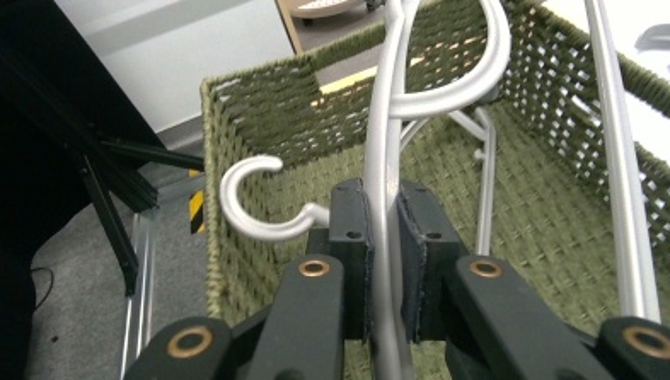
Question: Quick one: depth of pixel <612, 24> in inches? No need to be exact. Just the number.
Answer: 16

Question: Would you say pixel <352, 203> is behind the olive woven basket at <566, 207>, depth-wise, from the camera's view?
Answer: no

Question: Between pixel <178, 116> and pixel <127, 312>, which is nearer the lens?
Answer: pixel <127, 312>

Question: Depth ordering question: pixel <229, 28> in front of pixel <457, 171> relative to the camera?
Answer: no

